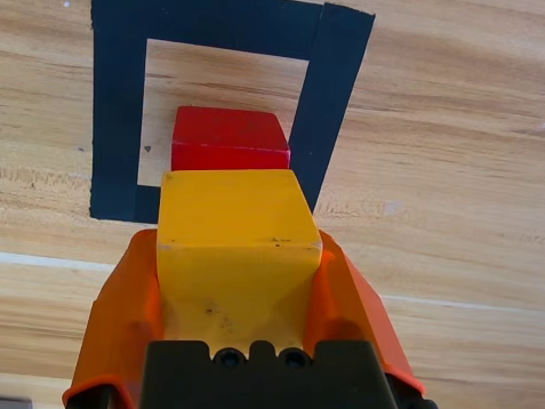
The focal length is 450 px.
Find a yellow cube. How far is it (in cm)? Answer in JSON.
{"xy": [238, 235], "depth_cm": 11.8}
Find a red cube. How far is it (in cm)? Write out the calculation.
Location: (227, 139)
Endpoints: (173, 138), (285, 138)
Size in pixels = 285 - 173 = 112 px
Physical size ≈ 4.0 cm
Distance from the camera = focal length · physical size / size in pixels = 450 · 4.0 / 112 = 16.1 cm
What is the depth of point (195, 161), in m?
0.149
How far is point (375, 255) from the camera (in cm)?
22.1
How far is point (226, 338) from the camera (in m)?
0.133
